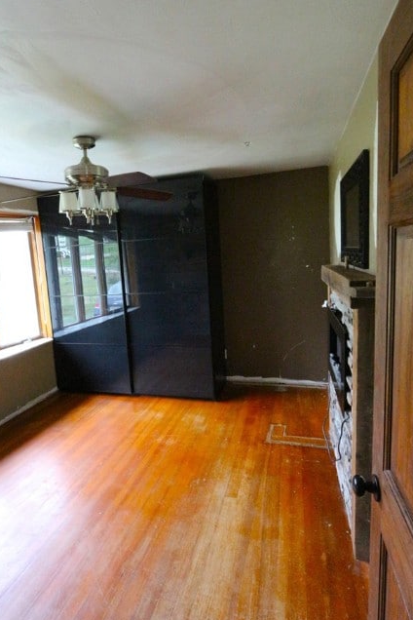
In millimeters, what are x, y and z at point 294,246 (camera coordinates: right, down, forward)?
(978, -717, 3789)

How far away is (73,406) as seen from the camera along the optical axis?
3748 mm

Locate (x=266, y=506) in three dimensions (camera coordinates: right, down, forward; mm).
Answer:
(372, 1226, 2194)

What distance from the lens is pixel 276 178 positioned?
3.72 m

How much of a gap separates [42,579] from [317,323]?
320cm

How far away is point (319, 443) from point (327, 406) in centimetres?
63

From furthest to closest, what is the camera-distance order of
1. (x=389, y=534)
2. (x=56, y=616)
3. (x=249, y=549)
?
(x=249, y=549) > (x=56, y=616) > (x=389, y=534)

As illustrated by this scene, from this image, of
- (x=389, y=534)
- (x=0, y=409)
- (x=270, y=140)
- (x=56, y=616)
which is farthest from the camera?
(x=0, y=409)

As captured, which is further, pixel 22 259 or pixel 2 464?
pixel 22 259

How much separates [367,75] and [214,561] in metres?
2.53

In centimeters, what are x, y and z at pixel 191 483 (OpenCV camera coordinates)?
(-11, 121, 243)

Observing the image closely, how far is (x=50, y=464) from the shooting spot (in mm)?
2723

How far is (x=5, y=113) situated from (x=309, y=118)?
5.79 feet

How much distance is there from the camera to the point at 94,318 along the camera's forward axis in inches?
153

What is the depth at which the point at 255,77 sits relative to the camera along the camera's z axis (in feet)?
5.08

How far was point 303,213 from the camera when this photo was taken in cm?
370

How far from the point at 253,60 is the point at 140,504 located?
254 cm

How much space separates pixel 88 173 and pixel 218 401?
2.63 metres

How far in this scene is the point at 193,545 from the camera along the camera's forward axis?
1930mm

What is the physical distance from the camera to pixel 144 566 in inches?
71.1

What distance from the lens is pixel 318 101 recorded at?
6.14 feet

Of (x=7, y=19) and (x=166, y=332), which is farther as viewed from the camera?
(x=166, y=332)

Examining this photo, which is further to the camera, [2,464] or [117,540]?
[2,464]
